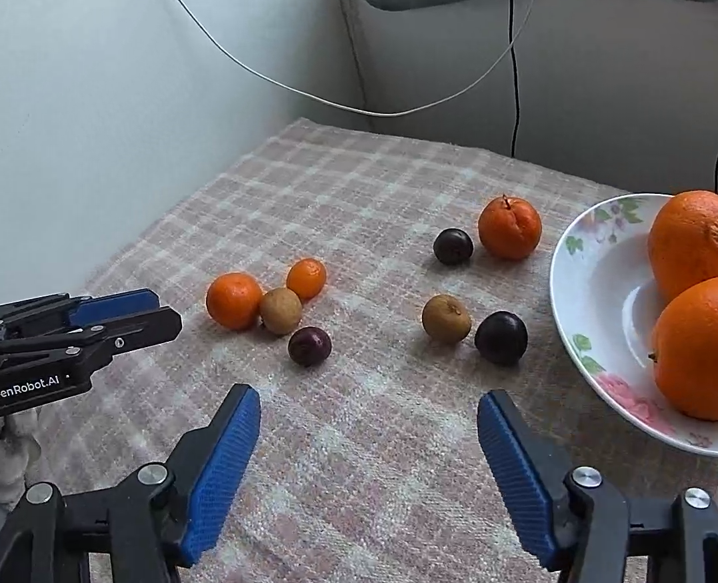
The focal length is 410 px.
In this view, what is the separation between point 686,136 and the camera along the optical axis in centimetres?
29.6

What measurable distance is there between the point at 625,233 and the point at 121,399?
0.345 meters

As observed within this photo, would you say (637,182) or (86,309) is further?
(637,182)

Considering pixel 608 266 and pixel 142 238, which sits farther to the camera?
pixel 142 238

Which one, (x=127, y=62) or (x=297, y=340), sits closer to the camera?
(x=297, y=340)

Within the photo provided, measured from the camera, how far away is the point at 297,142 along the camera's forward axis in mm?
439

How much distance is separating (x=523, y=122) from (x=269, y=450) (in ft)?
1.402

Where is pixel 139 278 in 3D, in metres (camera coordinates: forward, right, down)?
(0.329, -0.195, -0.011)

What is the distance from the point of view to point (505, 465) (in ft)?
0.297

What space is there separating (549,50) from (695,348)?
35.7 cm

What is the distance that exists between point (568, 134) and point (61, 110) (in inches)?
20.45

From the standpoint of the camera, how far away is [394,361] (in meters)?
0.222

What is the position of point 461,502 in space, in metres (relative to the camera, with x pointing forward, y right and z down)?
(0.158, 0.044, 0.092)

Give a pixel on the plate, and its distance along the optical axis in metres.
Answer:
[595,294], 0.199 metres

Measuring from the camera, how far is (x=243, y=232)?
343 millimetres

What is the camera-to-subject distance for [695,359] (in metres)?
0.124

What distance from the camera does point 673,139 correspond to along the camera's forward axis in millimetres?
308

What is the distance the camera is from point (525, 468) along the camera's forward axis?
79 mm
